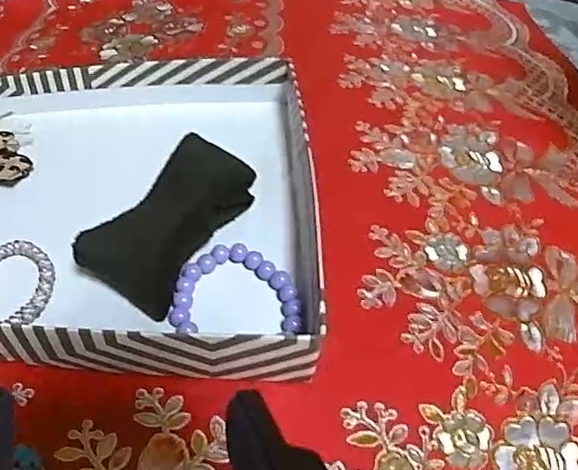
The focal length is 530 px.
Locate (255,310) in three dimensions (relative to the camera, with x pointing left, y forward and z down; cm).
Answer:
(1.6, 25.3, 3.6)

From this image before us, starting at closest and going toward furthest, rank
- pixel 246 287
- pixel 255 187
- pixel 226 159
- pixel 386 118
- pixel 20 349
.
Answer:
pixel 20 349 → pixel 246 287 → pixel 226 159 → pixel 255 187 → pixel 386 118

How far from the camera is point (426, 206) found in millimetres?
314

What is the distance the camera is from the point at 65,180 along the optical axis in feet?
1.030

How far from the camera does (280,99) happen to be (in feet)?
1.235

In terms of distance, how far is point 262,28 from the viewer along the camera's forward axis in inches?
19.01

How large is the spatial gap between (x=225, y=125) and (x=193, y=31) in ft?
0.574

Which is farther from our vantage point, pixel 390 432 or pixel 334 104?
pixel 334 104

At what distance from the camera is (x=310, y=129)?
362 millimetres

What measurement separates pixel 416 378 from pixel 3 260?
226 mm

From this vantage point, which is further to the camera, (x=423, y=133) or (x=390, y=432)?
(x=423, y=133)

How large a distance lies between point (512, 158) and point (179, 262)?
24.8 cm

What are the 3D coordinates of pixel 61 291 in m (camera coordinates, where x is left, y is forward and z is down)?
(0.115, 0.253, 0.029)

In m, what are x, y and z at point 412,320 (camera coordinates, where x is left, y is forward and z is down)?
(-0.063, 0.255, 0.040)

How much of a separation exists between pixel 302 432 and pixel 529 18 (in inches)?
21.40

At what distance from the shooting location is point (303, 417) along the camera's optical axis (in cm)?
21.7

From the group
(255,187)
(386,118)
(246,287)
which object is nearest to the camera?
(246,287)

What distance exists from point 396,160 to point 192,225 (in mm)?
155

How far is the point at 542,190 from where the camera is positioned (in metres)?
0.332

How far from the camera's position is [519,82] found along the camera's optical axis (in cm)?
43.2

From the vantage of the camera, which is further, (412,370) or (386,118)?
(386,118)

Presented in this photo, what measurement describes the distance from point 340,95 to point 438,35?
6.70 inches

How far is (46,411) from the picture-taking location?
0.207 meters
